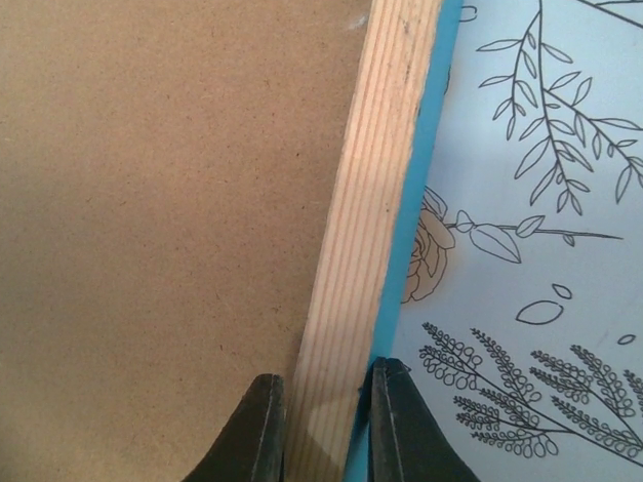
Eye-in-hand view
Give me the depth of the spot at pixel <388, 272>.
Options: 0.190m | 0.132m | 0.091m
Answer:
0.091m
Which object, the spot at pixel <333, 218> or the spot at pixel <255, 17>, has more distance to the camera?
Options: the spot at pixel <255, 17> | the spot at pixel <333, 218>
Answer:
the spot at pixel <255, 17>
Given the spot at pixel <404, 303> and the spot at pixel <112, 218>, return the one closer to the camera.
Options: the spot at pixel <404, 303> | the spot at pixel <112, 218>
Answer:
the spot at pixel <404, 303>
